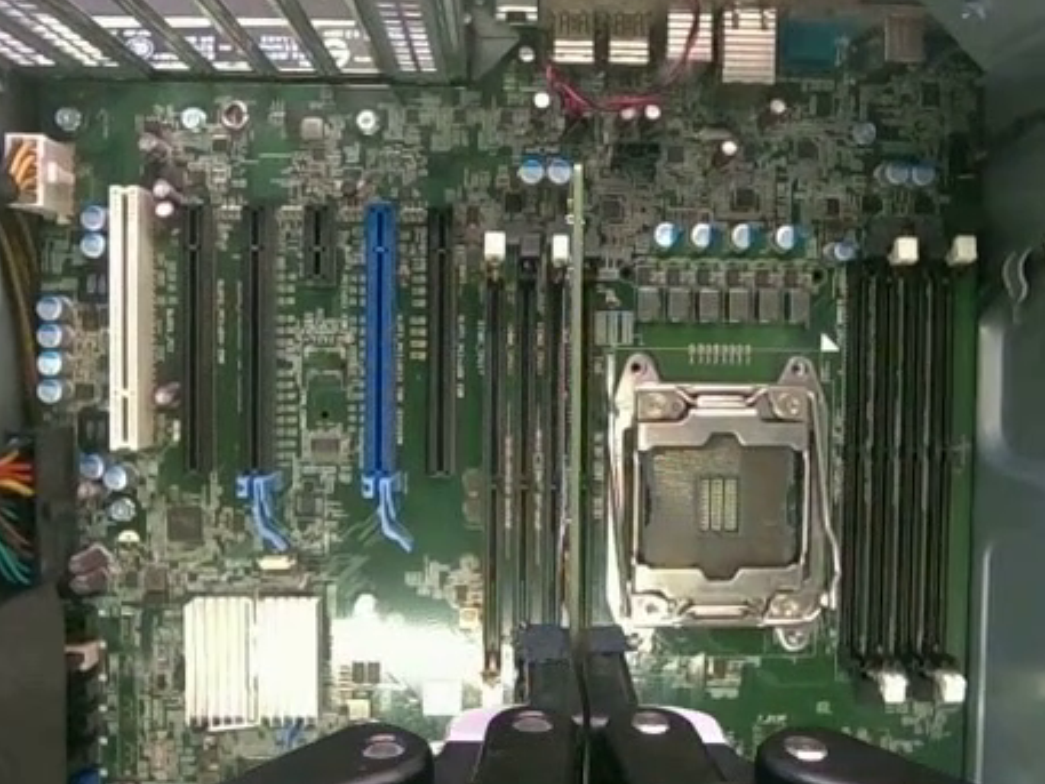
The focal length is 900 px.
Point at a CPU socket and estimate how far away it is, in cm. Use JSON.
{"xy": [723, 542], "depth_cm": 30.9}
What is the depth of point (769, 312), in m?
0.31
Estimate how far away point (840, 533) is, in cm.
31.2
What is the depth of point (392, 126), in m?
0.30
